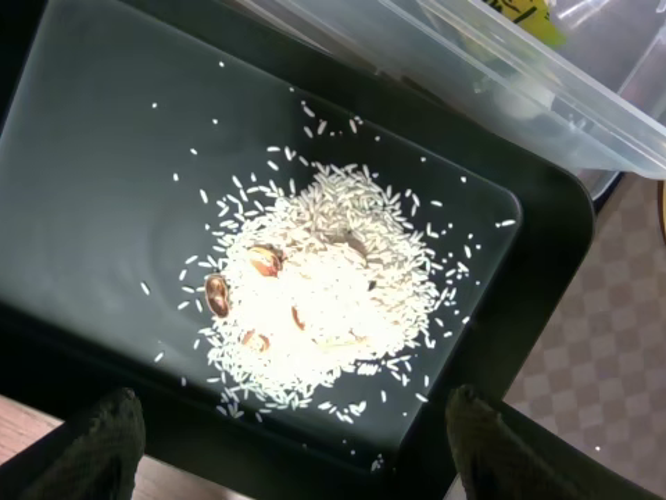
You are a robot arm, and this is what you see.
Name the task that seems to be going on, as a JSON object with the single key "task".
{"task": "picking small brown objects out of rice in a black tray"}
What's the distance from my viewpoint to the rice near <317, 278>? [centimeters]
21.6 centimetres
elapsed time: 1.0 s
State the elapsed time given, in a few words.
1.0 s
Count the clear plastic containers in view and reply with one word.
One
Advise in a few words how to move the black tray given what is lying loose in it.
Keep it level to avoid spills.
